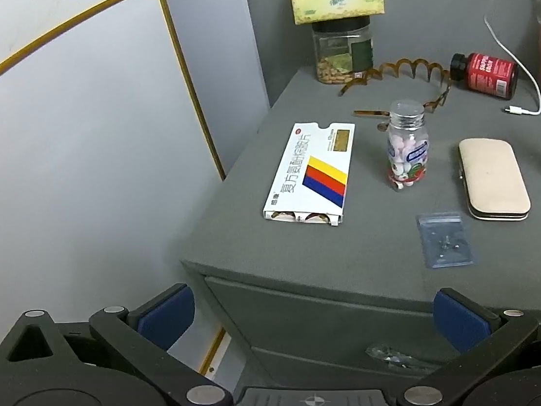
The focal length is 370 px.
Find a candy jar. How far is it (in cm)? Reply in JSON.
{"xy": [406, 135], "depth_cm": 30.3}
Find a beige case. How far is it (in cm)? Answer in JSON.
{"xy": [496, 190], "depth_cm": 30.5}
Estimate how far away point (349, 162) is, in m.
0.379
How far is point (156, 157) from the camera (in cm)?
44.3
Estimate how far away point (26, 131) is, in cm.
25.7
